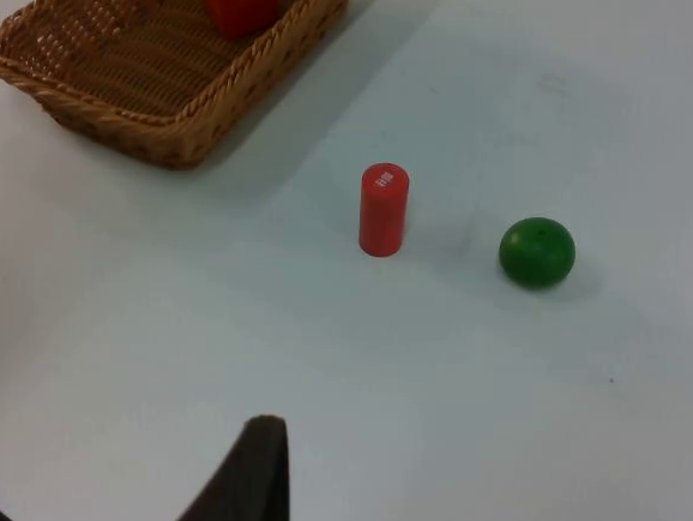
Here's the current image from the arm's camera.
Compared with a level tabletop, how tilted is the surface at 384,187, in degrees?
2
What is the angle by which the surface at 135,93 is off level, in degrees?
2
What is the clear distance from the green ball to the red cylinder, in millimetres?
58
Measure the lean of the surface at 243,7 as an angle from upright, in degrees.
3
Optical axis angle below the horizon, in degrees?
53
